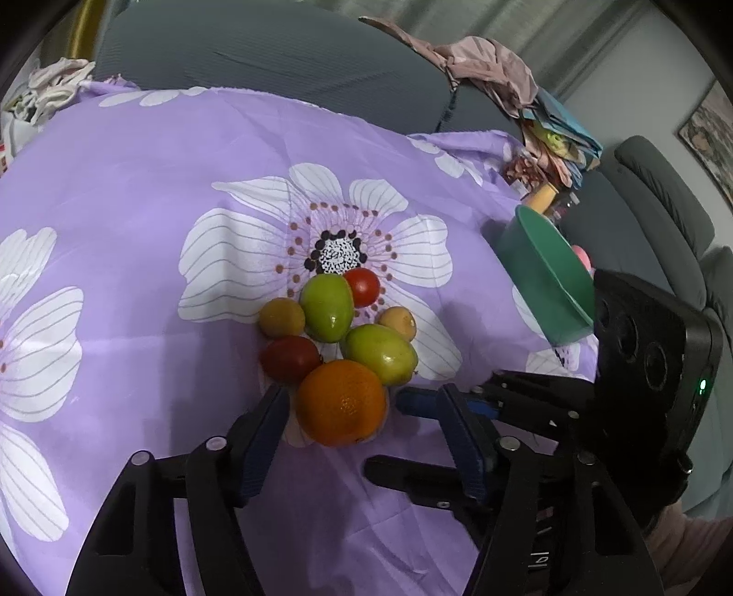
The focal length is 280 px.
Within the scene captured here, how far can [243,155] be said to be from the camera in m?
0.223

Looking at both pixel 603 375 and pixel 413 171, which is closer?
pixel 603 375

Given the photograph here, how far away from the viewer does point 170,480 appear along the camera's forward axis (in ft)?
0.193

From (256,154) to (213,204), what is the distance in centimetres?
10.8

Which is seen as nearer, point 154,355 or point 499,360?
point 154,355

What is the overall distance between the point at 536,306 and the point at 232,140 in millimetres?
370

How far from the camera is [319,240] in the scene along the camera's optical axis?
0.654ft

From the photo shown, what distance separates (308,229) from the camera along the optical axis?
19.4 centimetres

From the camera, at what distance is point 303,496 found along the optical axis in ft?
0.374

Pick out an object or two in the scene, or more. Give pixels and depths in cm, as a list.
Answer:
- orange [341,402]: 11.9 cm

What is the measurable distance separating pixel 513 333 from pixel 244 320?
0.237 meters

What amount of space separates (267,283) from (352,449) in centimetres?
11.4

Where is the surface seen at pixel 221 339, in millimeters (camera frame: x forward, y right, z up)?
(120, -67, -12)

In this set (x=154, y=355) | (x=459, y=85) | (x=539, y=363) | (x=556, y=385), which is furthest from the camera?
(x=459, y=85)

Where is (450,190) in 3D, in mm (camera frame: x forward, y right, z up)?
(404, 133, 195)

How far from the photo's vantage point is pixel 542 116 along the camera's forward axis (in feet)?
1.670

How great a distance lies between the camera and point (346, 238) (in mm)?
212

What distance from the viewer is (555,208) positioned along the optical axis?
0.699 metres
